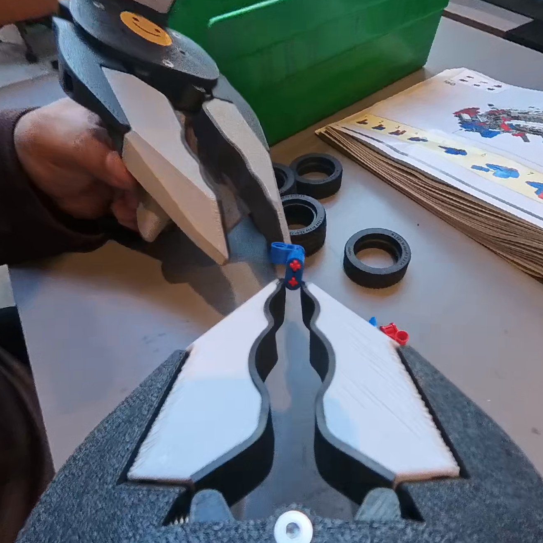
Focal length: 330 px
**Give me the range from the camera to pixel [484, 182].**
0.224 metres

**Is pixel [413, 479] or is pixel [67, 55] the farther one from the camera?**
pixel [67, 55]

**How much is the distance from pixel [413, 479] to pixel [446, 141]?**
0.274 metres

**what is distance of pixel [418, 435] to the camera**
0.065 metres

